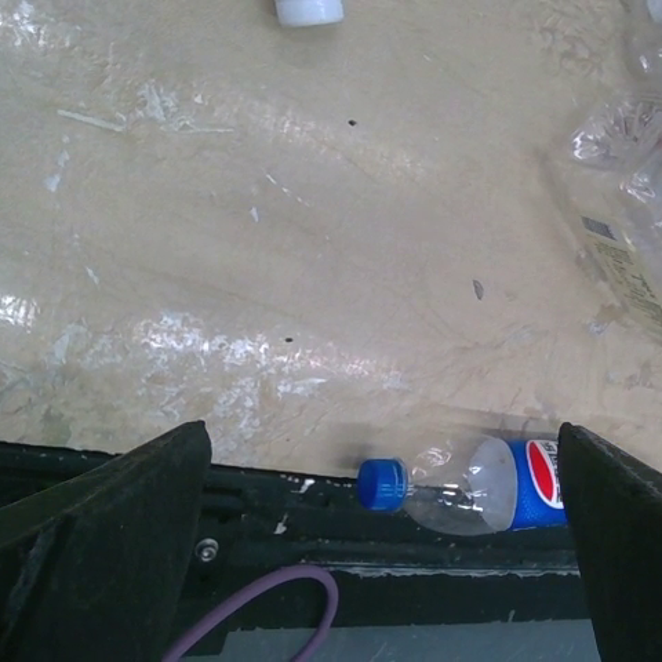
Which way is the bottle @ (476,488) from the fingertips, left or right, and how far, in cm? Right: 4.6 centimetres.
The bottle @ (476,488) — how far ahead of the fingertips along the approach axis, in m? About 0.090 metres.
